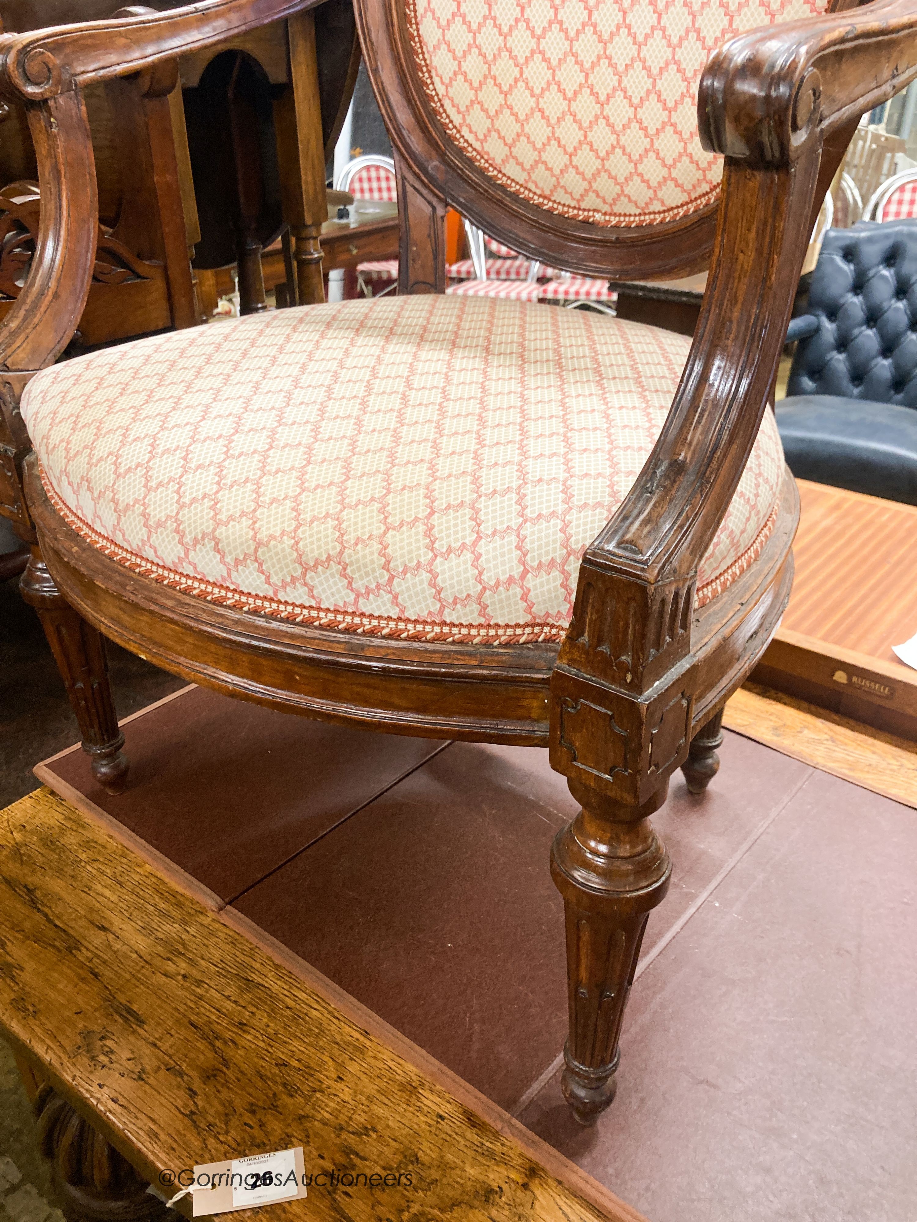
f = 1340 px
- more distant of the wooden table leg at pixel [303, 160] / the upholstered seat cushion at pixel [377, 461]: The wooden table leg.
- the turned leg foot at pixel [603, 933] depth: 1.0 m.
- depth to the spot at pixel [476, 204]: 1.4 m.
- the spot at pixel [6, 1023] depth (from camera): 1.2 m.
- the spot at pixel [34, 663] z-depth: 2.0 m.
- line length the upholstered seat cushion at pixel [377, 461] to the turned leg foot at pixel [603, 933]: 0.4 m.
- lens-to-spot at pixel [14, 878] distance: 1.4 m.
